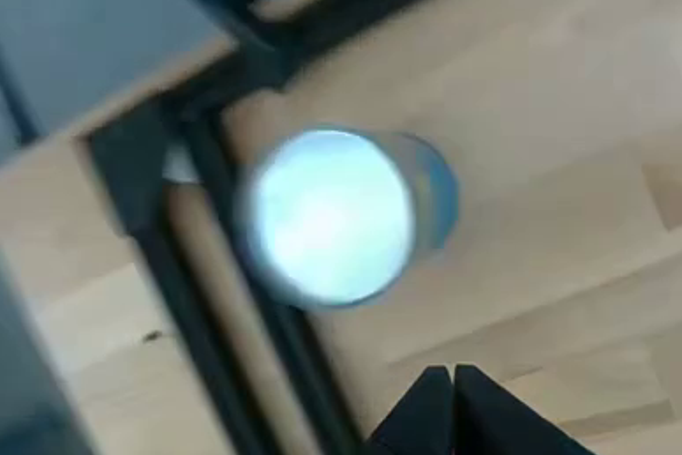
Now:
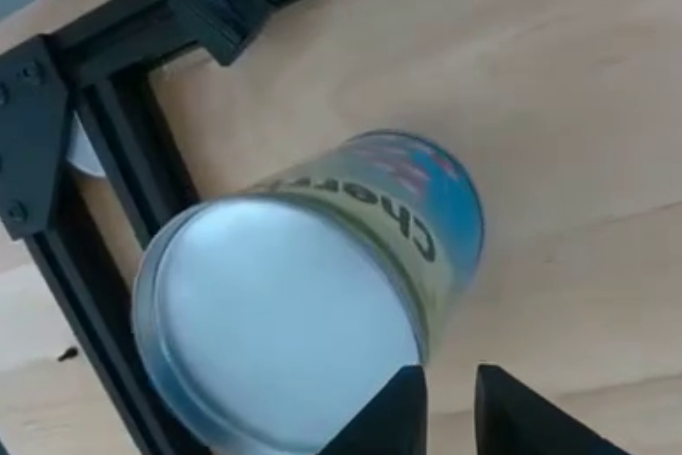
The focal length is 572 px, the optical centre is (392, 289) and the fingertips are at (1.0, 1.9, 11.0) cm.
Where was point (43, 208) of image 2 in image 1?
[146, 210]
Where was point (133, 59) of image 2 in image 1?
[215, 100]
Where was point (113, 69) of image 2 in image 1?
[203, 109]
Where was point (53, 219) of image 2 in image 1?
[153, 217]
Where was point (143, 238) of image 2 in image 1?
[219, 225]
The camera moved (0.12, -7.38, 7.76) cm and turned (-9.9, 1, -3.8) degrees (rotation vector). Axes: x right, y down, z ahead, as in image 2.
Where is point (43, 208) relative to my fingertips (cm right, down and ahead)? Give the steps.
Same point in image 1: (146, 210)
Lens distortion: small
Without the rotation = (146, 210) rotated by (9.9, -1, 3.8) degrees = (133, 87)
Shift in y = 87 - 208 = -121 px
Pixels from centre = 87 - 289 = -202 px
Depth = (focal length * move down - pixels from centre * move ahead) / shift = (572 * (-7.38) - (-202) * 7.76) / (-121) = (-4221.36 - (-1567.52)) / (-121) = -2653.84 / (-121) = 21.9 cm
Right of the camera = (x - centre x) * depth / focal length = (43 - 392) * 21.9 / 572 = -13.4 cm
Down from the camera = (y - centre y) * depth / focal length = (208 - 289) * 21.9 / 572 = -3.1 cm
From the fingertips = (right, down, depth) - fingertips = (-13.4, -3.1, 21.9) - (1.0, 1.9, 11.0) = (-14.4, -5.0, 10.9) cm
Between the fingers? no
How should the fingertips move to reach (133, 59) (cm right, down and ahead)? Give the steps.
Same point in image 1: (215, 100)
Lens distortion: small
Without the rotation = (215, 100) rotated by (9.9, -1, 3.8) degrees = (207, -32)
Shift in y = -32 - 59 = -91 px
Pixels from centre = -32 - 289 = -321 px
Depth = (focal length * move down - pixels from centre * move ahead) / shift = (572 * (-7.38) - (-321) * 7.76) / (-91) = (-4221.36 - (-2490.96)) / (-91) = -1730.4 / (-91) = 19.0 cm
Right of the camera = (x - centre x) * depth / focal length = (133 - 392) * 19.0 / 572 = -8.6 cm
Down from the camera = (y - centre y) * depth / focal length = (59 - 289) * 19.0 / 572 = -7.6 cm
From the fingertips = (right, down, depth) - fingertips = (-8.6, -7.6, 19.0) - (1.0, 1.9, 11.0) = (-9.6, -9.5, 8.0) cm
Between the fingers? no
